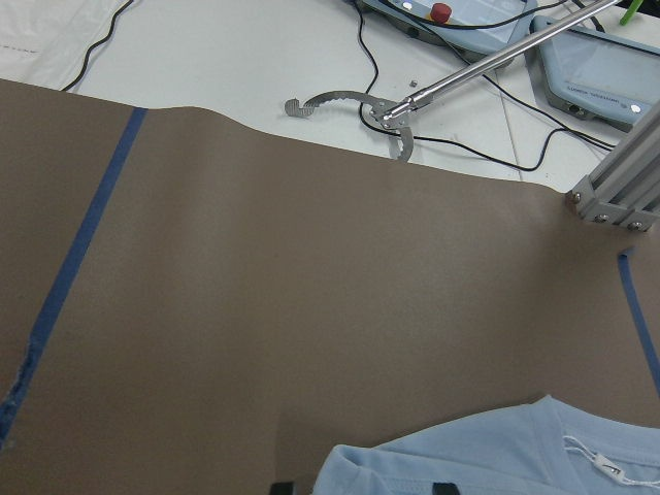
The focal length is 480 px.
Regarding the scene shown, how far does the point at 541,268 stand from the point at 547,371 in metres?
0.085

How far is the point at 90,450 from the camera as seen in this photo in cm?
23.5

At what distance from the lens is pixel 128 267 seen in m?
0.295

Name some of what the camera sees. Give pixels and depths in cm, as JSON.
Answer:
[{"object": "metal frame post", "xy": [619, 196], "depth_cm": 38.4}]

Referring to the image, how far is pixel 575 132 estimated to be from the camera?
67.1cm

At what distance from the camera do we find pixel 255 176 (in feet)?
1.174

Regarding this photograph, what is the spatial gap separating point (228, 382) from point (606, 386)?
24.9 centimetres

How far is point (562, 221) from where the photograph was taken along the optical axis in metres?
0.402

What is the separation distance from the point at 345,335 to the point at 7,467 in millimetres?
185

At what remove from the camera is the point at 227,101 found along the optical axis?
1.837 feet

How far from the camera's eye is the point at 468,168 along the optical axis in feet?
1.905

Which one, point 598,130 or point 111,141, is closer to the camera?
point 111,141

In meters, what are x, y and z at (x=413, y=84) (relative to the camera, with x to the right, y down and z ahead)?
(0.113, -0.228, 0.657)

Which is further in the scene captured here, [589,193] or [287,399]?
[589,193]

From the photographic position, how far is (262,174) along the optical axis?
0.360 m

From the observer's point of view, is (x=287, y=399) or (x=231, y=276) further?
(x=231, y=276)

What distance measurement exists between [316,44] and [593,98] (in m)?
0.398

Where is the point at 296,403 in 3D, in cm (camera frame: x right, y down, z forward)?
(-1.9, 8.6, 27.0)
